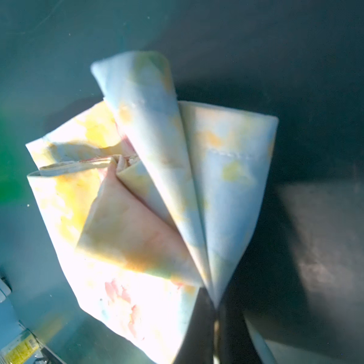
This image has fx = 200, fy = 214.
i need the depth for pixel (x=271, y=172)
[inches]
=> 4
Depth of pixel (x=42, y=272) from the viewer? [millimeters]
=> 430
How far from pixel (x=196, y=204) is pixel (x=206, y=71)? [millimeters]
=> 64
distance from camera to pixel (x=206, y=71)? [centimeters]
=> 10
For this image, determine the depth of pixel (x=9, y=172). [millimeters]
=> 340
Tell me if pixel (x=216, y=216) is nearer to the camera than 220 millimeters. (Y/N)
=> Y
